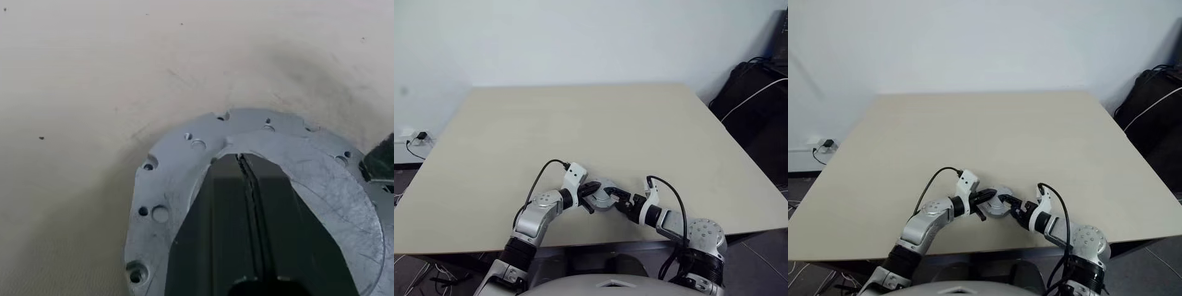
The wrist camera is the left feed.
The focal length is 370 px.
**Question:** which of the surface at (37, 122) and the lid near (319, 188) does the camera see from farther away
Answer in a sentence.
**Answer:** I'd go with the surface at (37, 122).

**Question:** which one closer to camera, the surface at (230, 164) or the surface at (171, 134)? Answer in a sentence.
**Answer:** That would be the surface at (230, 164).

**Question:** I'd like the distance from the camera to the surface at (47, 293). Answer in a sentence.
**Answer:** It's roughly 108 millimetres from the lens.

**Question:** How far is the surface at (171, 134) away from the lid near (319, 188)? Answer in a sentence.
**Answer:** I get 50 millimetres.

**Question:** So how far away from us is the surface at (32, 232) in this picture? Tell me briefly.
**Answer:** Approximately 119 millimetres.

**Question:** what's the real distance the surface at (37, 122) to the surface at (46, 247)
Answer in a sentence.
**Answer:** The distance is about 53 millimetres.

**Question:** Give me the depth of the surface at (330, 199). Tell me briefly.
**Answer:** About 108 millimetres from the camera.

